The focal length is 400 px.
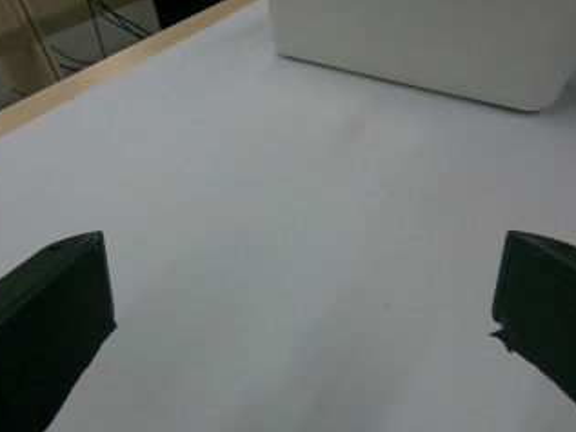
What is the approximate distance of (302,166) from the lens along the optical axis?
29.4cm

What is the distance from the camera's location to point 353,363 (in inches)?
7.36

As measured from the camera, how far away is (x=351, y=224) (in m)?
0.251

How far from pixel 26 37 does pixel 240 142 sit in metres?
1.585

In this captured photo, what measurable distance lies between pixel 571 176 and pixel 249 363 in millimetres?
247

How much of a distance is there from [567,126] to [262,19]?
37.4 centimetres

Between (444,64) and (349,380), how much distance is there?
26.9 cm

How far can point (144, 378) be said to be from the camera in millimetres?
183

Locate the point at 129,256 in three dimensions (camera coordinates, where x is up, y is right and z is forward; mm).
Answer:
(-25, -96, 236)

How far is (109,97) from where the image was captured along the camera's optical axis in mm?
379

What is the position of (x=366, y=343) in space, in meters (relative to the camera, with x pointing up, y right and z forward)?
(-0.063, 0.038, 0.194)

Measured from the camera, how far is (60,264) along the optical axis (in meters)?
0.070

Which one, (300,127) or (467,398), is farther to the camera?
(300,127)

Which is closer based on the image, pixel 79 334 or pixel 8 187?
pixel 79 334

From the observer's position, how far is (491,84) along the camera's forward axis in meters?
0.321

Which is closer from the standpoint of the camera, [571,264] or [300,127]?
[571,264]

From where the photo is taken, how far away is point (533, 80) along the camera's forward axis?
302mm
